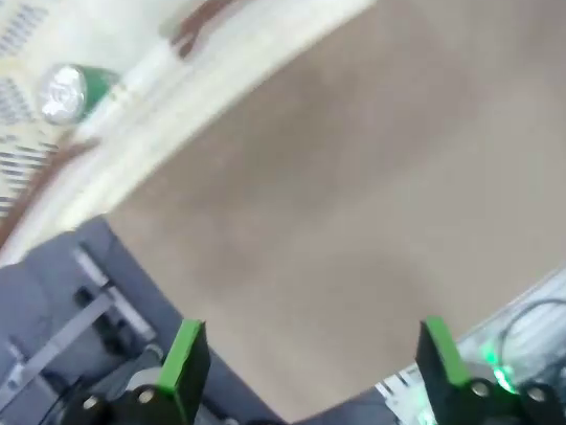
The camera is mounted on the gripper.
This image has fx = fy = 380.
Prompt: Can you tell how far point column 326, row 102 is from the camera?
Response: 35.6 cm

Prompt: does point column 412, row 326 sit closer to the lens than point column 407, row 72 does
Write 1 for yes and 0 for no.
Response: 0

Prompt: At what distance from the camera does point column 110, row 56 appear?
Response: 37.1 cm

